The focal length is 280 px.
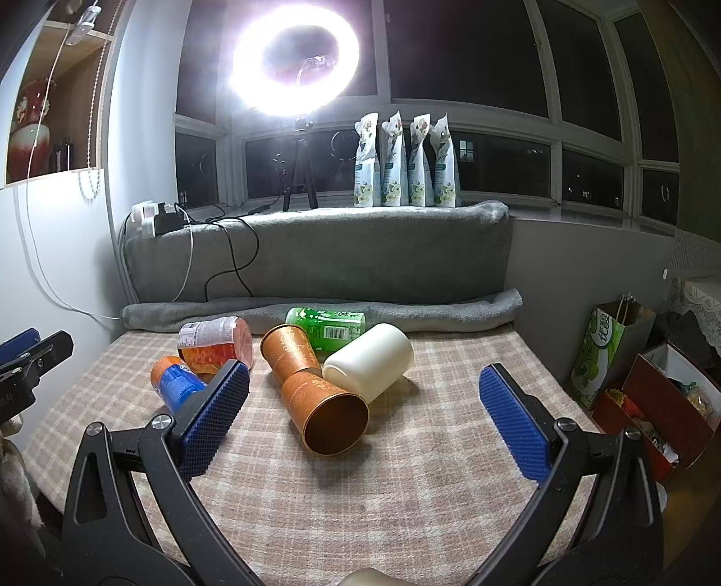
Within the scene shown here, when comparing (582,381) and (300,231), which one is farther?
(582,381)

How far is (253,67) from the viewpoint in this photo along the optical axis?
0.433m

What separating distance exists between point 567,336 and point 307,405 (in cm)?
62.7

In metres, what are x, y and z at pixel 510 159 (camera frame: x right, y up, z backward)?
(0.728, 0.614, -1.123)

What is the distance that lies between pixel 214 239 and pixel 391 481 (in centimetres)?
48.6

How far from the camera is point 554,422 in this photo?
6.4cm

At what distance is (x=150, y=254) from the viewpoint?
48.5 cm

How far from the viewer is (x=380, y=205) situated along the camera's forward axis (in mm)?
636

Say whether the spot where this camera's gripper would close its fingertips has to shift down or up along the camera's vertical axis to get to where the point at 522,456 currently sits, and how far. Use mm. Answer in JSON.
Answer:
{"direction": "down", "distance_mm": 19}

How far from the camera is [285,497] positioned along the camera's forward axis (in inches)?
7.59

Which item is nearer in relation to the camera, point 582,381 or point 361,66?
point 582,381

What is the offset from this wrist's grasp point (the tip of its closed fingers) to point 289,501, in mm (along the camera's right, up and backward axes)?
(-66, -159, -59)

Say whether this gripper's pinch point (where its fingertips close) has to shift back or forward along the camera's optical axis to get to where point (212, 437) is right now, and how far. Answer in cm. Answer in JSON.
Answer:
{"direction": "back", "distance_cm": 5.6}

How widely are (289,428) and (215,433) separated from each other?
237mm

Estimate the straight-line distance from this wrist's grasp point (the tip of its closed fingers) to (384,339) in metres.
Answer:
0.203

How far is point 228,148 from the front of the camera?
107.1 cm

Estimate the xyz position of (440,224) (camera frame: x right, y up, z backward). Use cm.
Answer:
(13.4, 10.4, -45.8)

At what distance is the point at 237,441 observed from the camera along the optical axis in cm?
25.5

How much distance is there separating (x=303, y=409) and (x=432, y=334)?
0.920 feet

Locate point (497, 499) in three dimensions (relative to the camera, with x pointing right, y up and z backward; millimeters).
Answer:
(122, -193, -172)

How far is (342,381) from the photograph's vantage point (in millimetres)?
286

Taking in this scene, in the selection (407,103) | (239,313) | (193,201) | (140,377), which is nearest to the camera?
(140,377)

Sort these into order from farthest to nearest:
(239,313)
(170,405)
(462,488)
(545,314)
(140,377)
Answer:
(545,314) > (239,313) > (140,377) > (170,405) > (462,488)

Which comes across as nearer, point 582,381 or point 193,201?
point 582,381

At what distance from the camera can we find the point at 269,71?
1.476 ft

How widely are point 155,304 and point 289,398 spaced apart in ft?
1.417

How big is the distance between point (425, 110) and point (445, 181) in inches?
27.51
